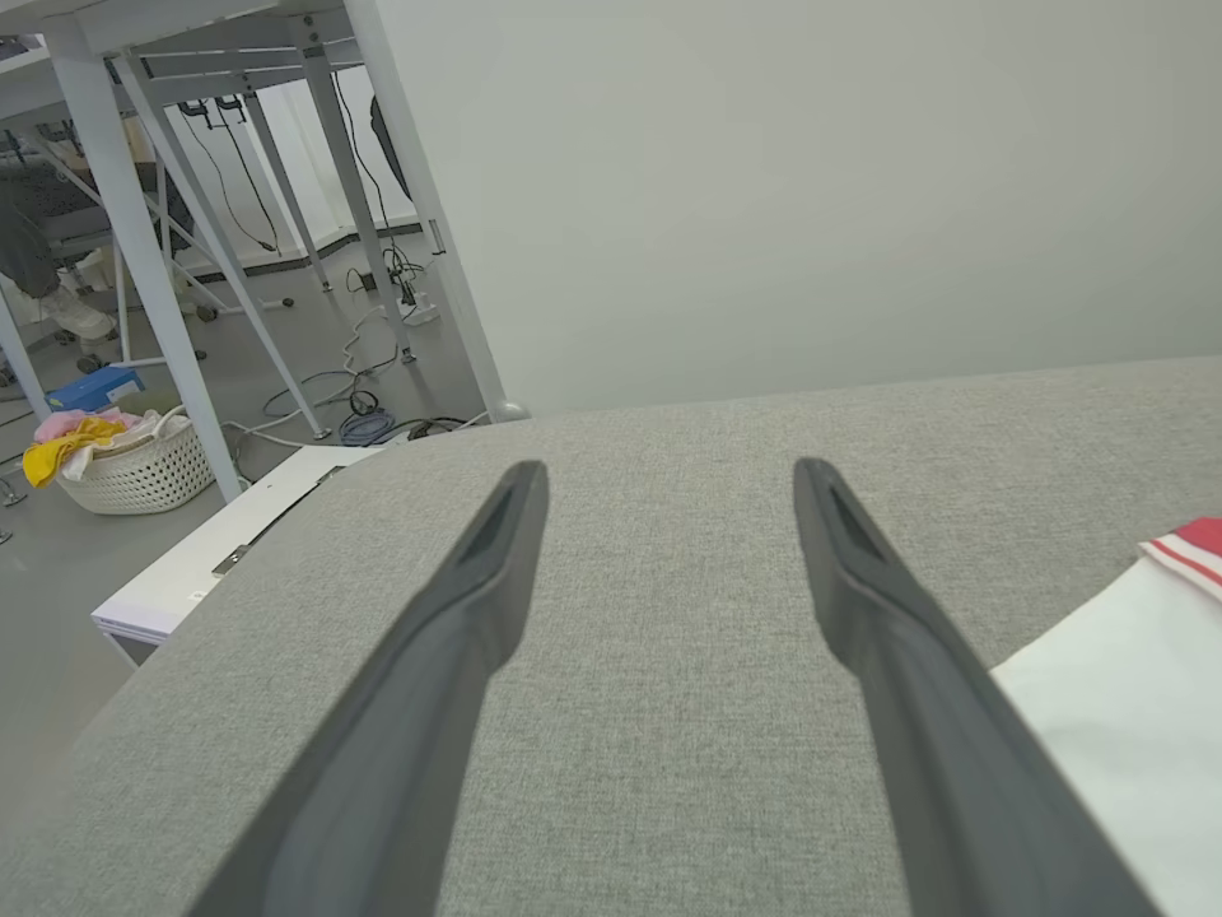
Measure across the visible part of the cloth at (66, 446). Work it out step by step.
True size ≈ 16.2 cm
Opposite edges: (26, 474), (105, 419)
Apparent size = sqrt((105 - 26)^2 + (474 - 419)^2) = 96 px
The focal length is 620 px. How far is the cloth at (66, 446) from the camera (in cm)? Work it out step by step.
Distance = focal length * true size / apparent size = 620 * 16.2 / 96 = 104.6 cm
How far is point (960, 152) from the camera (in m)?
0.51
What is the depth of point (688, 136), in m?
0.54
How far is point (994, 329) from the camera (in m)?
0.59
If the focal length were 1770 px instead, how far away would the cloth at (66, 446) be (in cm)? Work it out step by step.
Distance = focal length * true size / apparent size = 1770 * 16.2 / 96 = 298.7 cm
